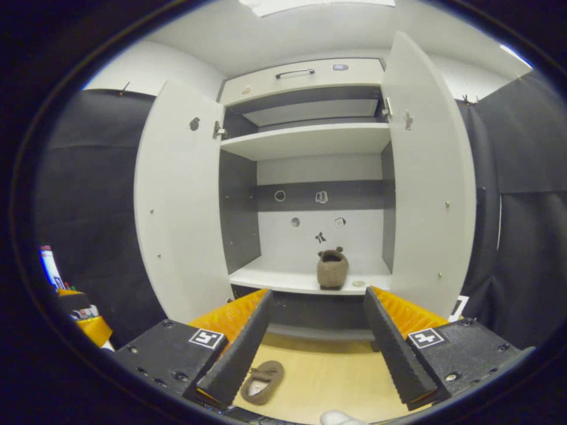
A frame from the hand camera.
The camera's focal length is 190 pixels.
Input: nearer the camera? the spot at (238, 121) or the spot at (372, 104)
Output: spot at (372, 104)
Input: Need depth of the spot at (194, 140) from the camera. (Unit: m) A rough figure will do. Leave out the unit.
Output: 0.39
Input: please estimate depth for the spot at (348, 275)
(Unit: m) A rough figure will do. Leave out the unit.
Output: 0.50
